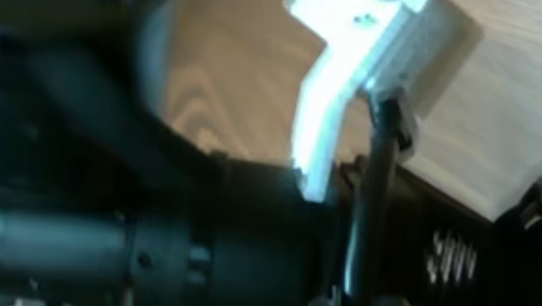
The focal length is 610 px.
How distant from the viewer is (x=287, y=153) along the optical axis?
52.7cm

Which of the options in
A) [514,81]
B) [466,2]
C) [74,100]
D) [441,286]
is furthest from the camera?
[466,2]

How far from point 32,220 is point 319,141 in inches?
3.43

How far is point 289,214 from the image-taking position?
19.6 cm

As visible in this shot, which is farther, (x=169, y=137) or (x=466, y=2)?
(x=466, y=2)

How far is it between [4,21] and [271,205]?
94mm

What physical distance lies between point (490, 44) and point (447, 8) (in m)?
0.165

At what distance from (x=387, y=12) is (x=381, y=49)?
0.043ft

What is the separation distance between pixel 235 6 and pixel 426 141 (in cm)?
39.0

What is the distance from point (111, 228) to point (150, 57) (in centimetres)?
5.9

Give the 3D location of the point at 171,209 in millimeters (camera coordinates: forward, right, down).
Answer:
(193, -29, 17)

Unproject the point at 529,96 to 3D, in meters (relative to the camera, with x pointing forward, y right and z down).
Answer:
(0.306, 0.138, -0.030)

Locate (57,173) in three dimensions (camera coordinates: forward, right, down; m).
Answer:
(0.170, -0.055, 0.005)

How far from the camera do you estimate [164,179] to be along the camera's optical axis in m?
0.190

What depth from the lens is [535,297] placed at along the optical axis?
0.221 meters

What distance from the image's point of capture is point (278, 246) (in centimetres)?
19.3

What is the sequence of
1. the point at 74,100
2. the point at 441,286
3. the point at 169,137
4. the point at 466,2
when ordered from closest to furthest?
1. the point at 74,100
2. the point at 169,137
3. the point at 441,286
4. the point at 466,2

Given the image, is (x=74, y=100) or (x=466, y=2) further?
(x=466, y=2)

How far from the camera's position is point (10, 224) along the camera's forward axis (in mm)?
190

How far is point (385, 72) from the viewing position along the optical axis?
188 mm

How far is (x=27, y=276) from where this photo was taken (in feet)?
0.632

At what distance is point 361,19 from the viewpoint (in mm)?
195

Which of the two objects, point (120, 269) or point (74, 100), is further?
point (120, 269)
